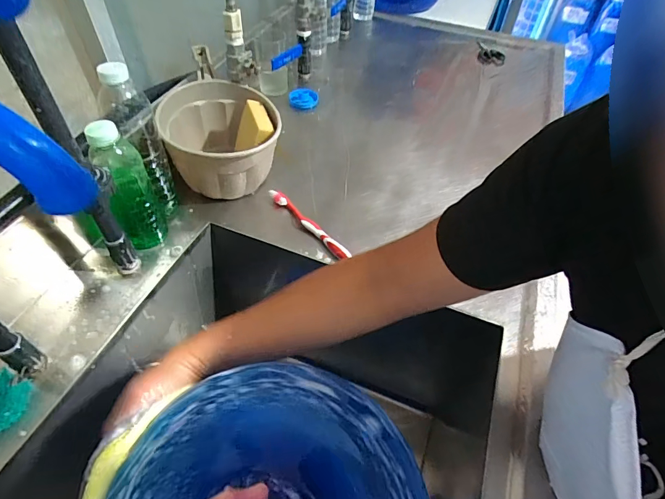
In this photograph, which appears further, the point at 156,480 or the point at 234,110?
the point at 234,110

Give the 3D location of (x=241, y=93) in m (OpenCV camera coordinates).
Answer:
(-0.143, -0.244, 0.620)

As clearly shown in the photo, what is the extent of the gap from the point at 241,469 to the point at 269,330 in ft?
0.437

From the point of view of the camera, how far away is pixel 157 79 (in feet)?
2.147

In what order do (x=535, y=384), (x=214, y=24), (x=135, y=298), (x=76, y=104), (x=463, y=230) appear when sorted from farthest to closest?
1. (x=214, y=24)
2. (x=76, y=104)
3. (x=135, y=298)
4. (x=535, y=384)
5. (x=463, y=230)

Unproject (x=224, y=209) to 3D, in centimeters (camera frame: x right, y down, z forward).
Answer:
(-16.4, -6.1, 60.0)

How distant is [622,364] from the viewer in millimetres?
229

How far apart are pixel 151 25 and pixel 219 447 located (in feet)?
2.332

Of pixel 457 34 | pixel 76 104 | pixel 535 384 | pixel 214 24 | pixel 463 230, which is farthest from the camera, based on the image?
pixel 457 34

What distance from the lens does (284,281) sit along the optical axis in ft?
2.612

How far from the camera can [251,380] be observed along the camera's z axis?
1.096 ft

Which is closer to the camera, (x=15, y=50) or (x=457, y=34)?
(x=15, y=50)

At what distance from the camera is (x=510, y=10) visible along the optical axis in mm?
1655

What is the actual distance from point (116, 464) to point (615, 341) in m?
0.365

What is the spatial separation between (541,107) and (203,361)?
2.734ft

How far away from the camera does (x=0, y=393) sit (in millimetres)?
381

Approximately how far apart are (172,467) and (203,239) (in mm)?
356

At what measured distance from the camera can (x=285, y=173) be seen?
2.086 feet

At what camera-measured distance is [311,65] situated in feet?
2.820

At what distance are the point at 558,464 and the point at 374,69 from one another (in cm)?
92.8

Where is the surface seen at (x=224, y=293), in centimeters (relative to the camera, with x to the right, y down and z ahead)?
(-20.6, 8.3, 75.5)

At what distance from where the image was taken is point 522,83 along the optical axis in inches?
35.81

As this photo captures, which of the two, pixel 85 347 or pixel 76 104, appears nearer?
pixel 85 347
